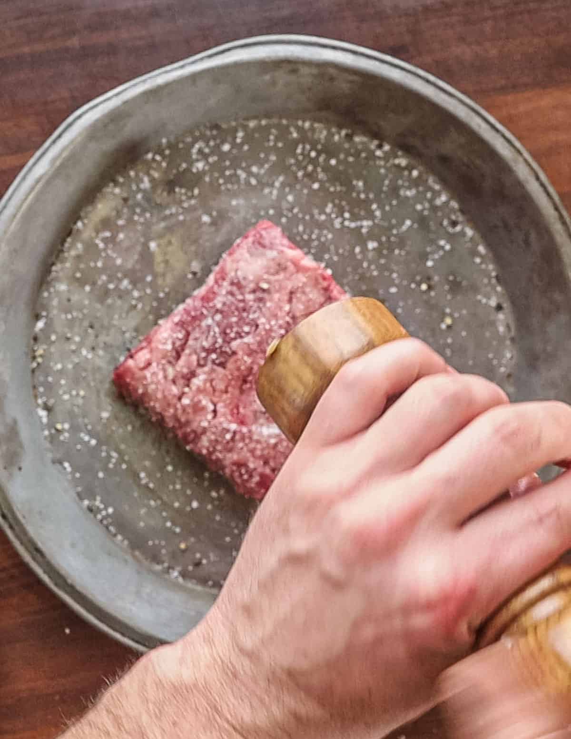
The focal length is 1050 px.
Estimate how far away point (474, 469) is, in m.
0.35
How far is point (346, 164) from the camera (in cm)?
53.6
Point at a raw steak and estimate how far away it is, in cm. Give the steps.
Position in the image: (229, 356)
Edges: (193, 451), (275, 228)
Apparent size = √((275 − 193)² + (451 − 228)²) = 238 px
Real size ≈ 11.5 cm
Distance = focal length × real size / apparent size = 1050 × 11.5 / 238 = 50.7 cm
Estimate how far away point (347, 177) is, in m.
0.54
